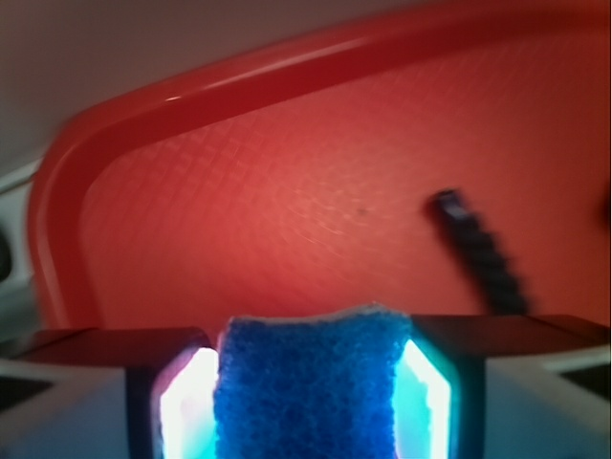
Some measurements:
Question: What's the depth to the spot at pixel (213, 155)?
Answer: 166 mm.

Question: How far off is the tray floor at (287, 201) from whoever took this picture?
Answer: 166 mm.

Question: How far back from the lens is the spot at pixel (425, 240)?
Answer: 165 mm.

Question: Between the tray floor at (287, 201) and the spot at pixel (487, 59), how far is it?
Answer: 140 mm.

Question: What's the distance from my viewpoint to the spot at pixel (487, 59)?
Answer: 169 mm.

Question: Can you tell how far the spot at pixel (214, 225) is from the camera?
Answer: 165 mm.

